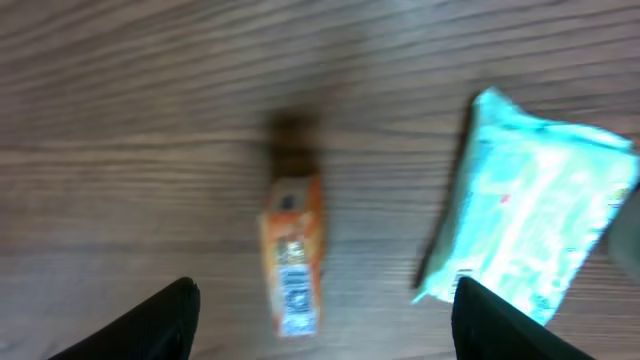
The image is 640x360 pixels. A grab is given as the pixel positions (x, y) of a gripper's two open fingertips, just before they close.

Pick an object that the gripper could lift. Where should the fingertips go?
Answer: [[260, 247], [341, 244]]

